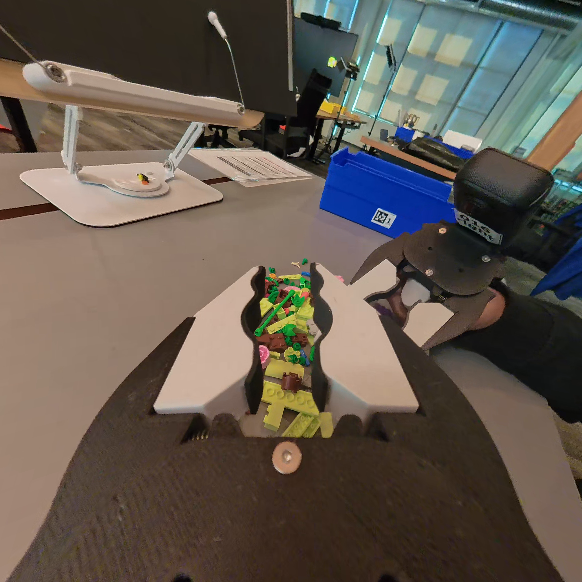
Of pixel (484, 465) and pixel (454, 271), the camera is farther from pixel (454, 271).
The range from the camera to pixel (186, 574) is 3.7 centimeters.
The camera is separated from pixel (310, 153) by 390.9 centimeters.
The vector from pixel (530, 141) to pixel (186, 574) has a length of 698.3 centimeters.
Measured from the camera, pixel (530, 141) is 456.4 centimeters away.
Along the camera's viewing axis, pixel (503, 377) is 28.9 centimeters out.
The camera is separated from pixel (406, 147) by 147.0 centimeters.
